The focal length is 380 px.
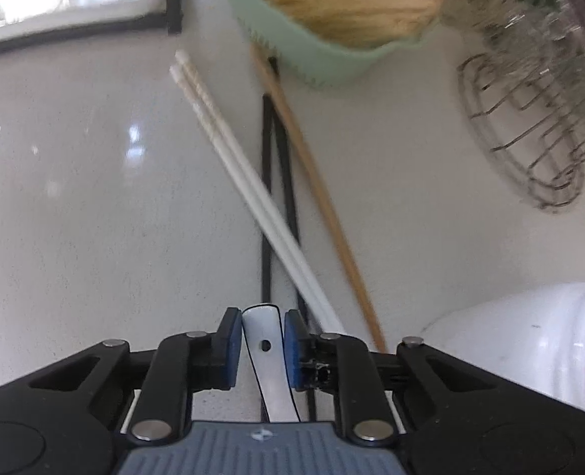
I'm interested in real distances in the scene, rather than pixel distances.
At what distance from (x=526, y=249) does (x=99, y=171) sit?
1.026 feet

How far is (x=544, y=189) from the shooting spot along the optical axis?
0.939ft

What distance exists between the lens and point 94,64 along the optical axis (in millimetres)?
226

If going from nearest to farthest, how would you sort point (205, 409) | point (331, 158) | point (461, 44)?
1. point (205, 409)
2. point (331, 158)
3. point (461, 44)

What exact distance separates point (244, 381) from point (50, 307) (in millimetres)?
115

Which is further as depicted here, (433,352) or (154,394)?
(433,352)

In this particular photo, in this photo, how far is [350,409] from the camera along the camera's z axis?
2.64 inches

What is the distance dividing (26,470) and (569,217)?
1.306 ft

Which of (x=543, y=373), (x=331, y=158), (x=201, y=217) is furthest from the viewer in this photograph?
(x=331, y=158)

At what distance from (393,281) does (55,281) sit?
0.654 ft

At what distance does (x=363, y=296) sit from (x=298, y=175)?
83 mm

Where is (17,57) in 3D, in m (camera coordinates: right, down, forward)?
(-0.214, -0.143, 0.214)

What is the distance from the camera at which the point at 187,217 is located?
0.209 metres

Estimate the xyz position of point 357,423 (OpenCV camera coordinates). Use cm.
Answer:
(1.3, 3.4, 6.3)

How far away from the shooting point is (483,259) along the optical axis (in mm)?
246

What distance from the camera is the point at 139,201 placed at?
0.674 ft

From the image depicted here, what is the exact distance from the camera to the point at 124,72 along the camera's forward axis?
0.229 meters

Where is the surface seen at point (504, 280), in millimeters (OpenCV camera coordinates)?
(157, 32, 246)

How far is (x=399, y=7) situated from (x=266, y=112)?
0.370 feet

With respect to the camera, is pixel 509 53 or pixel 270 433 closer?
pixel 270 433

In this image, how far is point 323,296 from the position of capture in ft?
0.686

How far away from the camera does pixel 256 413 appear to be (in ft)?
0.603

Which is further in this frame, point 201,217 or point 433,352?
point 201,217
